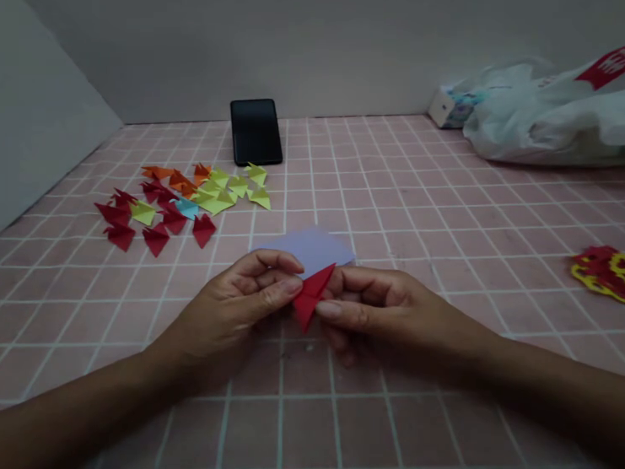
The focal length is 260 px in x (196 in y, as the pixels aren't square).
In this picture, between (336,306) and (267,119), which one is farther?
(267,119)

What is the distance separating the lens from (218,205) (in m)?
0.35

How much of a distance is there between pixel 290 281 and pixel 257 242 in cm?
12.6

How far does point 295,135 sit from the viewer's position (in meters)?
0.47

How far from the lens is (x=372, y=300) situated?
20.6 centimetres

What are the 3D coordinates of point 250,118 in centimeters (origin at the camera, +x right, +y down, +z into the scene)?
(-10.4, -25.8, 41.2)

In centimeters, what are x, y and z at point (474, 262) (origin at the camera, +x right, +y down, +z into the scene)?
(17.5, 3.8, 29.9)

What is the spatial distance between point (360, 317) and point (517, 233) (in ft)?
0.88

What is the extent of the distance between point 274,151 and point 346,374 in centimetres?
38.2

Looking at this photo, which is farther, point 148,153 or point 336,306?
point 148,153

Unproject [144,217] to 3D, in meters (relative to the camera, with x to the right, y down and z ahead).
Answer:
(-0.221, -0.030, 0.335)

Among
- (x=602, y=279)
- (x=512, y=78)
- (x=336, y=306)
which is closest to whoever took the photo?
(x=336, y=306)

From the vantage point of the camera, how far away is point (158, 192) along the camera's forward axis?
0.34 m

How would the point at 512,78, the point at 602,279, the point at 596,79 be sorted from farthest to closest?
the point at 512,78, the point at 596,79, the point at 602,279

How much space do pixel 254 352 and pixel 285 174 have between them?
301 mm

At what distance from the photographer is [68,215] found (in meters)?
0.34

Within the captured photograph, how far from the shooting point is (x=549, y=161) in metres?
0.38

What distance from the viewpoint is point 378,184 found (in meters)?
0.38

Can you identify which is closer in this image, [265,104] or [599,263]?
[599,263]

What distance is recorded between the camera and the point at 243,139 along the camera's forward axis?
0.40m

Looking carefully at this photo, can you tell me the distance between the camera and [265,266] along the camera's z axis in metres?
0.22

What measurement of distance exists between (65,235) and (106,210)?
0.06m

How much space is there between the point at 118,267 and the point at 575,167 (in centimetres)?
65.9
